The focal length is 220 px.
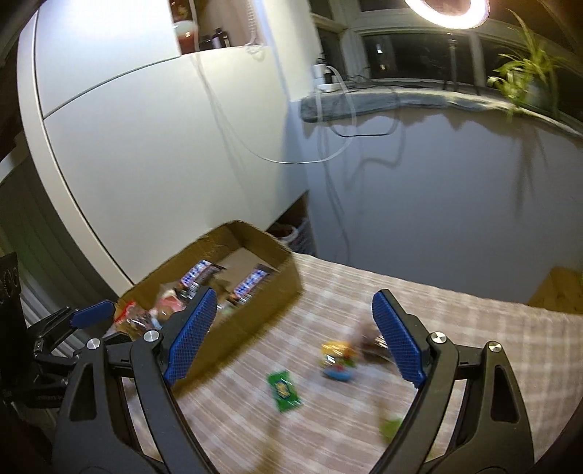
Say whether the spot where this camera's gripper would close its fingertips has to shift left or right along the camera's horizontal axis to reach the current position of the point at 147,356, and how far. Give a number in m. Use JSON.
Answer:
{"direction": "left", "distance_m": 0.051}

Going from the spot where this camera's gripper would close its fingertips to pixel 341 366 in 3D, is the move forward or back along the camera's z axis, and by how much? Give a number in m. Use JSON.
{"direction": "forward", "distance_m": 0.061}

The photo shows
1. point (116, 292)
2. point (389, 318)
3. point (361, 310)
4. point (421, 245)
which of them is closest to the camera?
point (389, 318)

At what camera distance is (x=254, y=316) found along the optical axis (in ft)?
0.796

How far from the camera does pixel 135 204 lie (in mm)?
343

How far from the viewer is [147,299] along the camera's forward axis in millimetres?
301

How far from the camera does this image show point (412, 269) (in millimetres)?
737

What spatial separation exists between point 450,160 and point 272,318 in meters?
0.555

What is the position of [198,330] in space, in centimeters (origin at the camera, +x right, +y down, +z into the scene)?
(-4.2, 4.4, 8.6)

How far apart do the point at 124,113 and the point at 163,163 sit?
136mm

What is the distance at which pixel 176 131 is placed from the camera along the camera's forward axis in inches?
14.93

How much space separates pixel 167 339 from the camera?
0.069 metres

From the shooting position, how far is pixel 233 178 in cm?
53.2

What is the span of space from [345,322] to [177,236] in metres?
0.376

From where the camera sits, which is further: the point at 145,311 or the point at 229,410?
the point at 145,311

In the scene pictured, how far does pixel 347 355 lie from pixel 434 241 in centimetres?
58.6

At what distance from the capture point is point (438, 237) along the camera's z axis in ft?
1.978

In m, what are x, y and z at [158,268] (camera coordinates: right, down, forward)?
(-0.216, 0.061, 0.310)

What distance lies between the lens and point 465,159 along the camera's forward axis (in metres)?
0.427

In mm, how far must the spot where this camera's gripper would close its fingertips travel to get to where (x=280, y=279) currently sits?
127

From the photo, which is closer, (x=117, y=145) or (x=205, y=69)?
(x=117, y=145)

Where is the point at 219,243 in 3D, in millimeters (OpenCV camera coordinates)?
(-127, 21, 372)

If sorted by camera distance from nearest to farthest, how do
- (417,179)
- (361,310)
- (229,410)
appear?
1. (229,410)
2. (361,310)
3. (417,179)

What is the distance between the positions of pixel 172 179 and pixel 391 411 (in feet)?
1.658

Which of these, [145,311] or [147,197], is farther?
[147,197]

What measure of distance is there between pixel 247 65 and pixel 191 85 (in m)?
0.187

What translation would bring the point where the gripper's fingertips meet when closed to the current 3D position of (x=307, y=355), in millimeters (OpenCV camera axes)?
(15, 103, 93)
